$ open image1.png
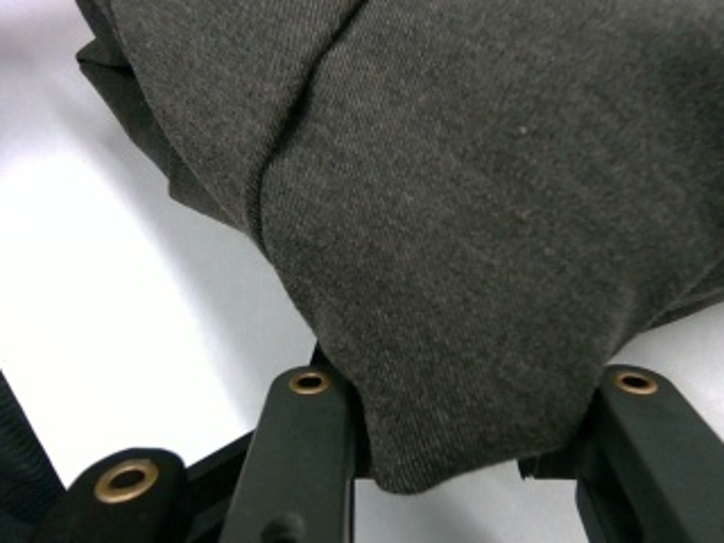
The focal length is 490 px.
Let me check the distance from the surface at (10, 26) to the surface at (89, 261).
14 cm
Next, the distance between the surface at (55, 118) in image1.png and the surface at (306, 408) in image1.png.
18 cm
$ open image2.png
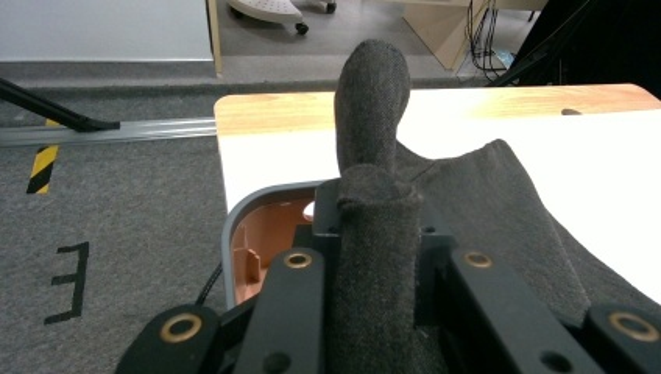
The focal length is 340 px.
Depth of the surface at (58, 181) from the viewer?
97 cm
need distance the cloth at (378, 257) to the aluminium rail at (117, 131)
127 cm
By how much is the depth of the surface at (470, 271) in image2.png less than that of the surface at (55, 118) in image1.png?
12 cm
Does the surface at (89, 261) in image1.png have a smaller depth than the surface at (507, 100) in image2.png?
yes
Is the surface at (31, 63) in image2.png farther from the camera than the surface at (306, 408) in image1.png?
yes
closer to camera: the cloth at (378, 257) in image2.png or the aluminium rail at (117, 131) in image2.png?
the cloth
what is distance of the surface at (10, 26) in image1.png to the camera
23 cm
